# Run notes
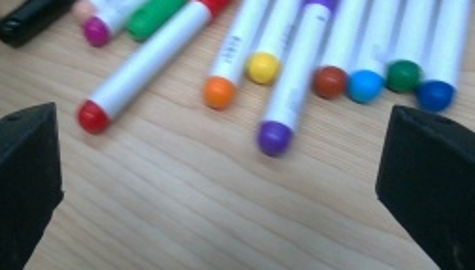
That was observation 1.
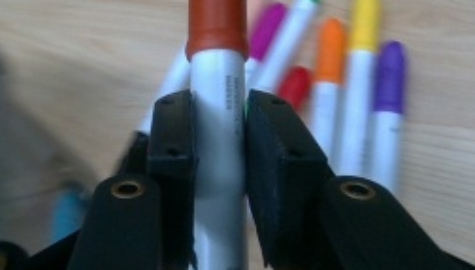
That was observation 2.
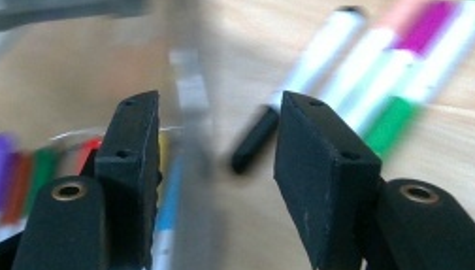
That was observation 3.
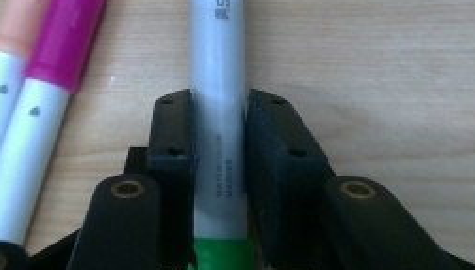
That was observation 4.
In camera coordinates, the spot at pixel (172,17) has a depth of 131 mm.
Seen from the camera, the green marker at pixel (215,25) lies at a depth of 99 mm.
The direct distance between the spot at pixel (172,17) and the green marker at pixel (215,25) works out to 38 mm.
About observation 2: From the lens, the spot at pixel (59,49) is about 314 mm away.
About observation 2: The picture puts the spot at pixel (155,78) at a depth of 286 mm.
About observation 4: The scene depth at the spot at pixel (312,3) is 127 mm.
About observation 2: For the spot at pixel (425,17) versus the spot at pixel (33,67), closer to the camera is the spot at pixel (425,17).
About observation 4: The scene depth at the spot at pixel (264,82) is 124 mm.
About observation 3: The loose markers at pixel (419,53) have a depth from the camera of 250 mm.
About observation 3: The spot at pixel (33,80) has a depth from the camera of 305 mm.
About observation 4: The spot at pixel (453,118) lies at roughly 117 mm from the camera.
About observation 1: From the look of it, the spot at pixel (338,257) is 161 mm from the camera.
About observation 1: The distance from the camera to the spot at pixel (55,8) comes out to 211 mm.
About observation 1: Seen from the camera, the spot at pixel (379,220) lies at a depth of 171 mm.
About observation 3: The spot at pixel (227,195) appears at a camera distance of 248 mm.
